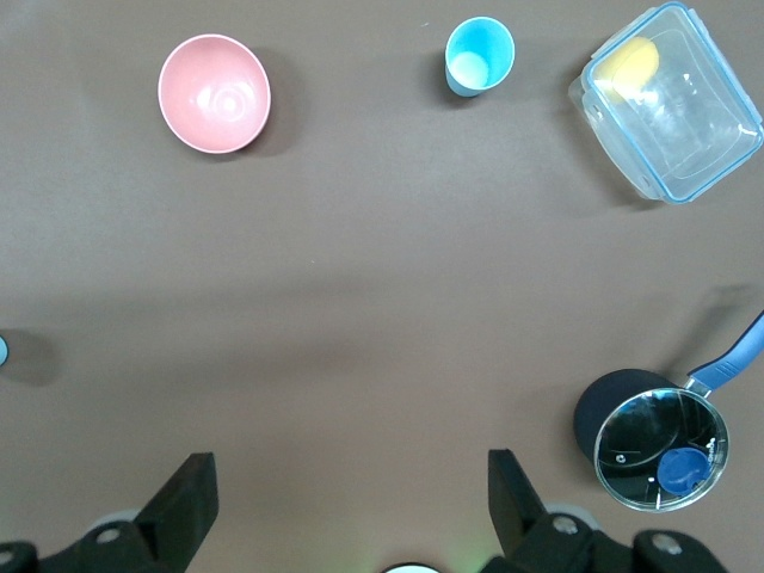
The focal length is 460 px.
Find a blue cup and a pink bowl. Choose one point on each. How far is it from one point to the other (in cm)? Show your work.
Blue cup: at (481, 44), depth ≈ 55.1 cm
Pink bowl: at (213, 80), depth ≈ 57.4 cm
Gap across the image ≈ 33.3 cm
Depth gap = 57.4 − 55.1 = 2.3 cm
Distance = √(gap across the image² + depth gap²) = √(33.3² + 2.3²) = 33.4 cm
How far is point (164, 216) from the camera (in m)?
0.623
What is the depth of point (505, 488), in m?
0.126
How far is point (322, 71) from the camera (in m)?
0.587
